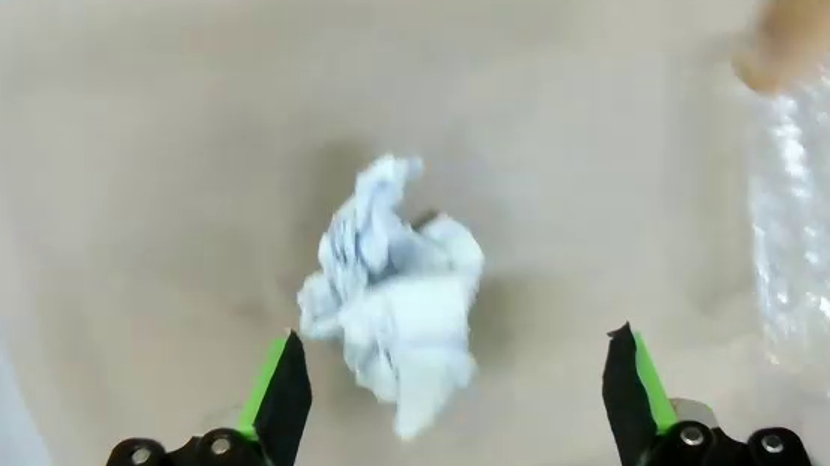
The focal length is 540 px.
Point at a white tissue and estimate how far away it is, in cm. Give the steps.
Position in the image: (394, 286)
Endpoints: (332, 217), (474, 365)
Size in pixels = √((474 − 332)² + (365 − 217)²) = 205 px
True size ≈ 5.4 cm
Distance = focal length × true size / size in pixels = 540 × 5.4 / 205 = 14.2 cm
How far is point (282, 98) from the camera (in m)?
0.16
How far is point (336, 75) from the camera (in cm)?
15.9
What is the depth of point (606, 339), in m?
0.19
